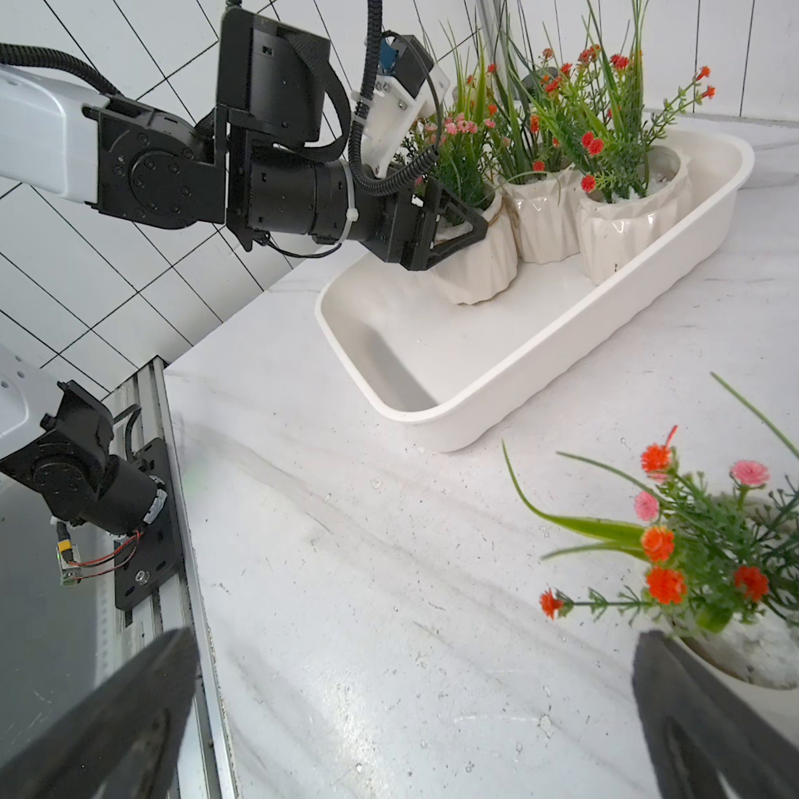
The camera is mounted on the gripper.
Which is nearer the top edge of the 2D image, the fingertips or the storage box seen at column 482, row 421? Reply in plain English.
The storage box seen at column 482, row 421 is nearer the top of the 2D image than the fingertips.

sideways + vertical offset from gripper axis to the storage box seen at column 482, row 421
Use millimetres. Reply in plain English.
The sideways and vertical offset from the gripper's axis to the storage box seen at column 482, row 421 is 54 mm to the right and 87 mm down.

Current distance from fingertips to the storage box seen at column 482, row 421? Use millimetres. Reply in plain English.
roughly 271 mm

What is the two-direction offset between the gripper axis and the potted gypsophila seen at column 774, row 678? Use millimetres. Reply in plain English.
Go 133 mm to the right and 71 mm down.

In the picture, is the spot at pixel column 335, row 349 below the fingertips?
No.

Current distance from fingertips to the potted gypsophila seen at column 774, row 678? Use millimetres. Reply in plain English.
roughly 156 mm

